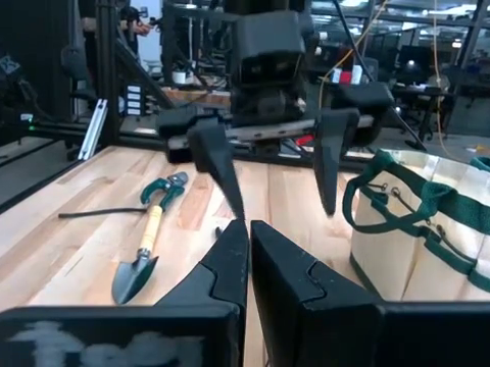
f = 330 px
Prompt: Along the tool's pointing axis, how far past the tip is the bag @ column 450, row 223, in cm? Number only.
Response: 12.6

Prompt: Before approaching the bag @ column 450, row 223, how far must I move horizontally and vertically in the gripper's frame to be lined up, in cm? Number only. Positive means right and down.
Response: 16.1, 6.1

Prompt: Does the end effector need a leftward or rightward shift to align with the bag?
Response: right

